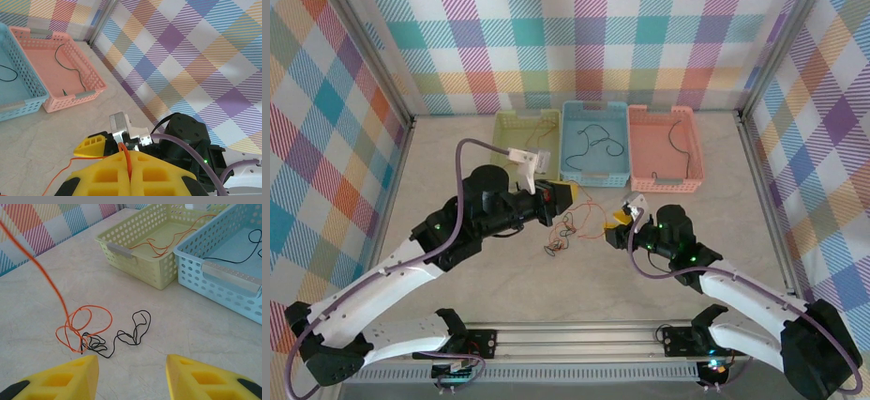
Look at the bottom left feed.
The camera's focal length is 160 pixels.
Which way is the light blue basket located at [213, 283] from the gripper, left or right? Confirmed: right.
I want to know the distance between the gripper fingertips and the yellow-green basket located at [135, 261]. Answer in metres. approx 0.261m
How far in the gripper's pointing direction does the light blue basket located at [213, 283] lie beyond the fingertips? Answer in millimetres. Close to 180mm.
